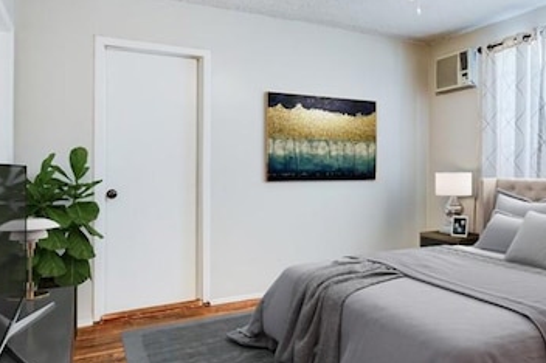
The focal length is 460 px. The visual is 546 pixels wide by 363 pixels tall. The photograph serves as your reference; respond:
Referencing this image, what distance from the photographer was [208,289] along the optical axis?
13.6 feet

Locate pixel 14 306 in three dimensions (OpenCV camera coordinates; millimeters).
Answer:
(-1035, 510, 2110)

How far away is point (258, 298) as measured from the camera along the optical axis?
13.9 ft

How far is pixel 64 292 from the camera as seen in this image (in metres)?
2.79

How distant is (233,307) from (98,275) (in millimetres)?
1079

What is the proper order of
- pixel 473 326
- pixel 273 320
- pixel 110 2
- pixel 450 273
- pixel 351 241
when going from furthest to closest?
pixel 351 241
pixel 110 2
pixel 273 320
pixel 450 273
pixel 473 326

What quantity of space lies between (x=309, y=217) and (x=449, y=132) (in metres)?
1.74

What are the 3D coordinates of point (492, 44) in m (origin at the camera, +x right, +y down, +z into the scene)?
(2.06, -1.29, 3.97)

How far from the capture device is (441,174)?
166 inches

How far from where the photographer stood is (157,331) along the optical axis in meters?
3.50

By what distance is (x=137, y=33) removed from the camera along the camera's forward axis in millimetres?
3876

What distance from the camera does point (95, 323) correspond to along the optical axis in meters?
3.82

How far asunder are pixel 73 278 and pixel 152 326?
2.27 feet

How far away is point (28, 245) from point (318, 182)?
8.24 ft

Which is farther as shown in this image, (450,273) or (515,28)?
(515,28)

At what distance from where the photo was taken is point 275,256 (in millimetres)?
4365

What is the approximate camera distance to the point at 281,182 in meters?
4.35

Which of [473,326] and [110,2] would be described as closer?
[473,326]

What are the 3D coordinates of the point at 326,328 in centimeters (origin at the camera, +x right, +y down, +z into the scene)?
(28, 75, 235)

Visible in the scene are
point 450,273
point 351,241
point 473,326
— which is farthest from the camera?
point 351,241

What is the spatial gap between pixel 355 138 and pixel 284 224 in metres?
1.12

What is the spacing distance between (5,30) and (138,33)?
0.88m
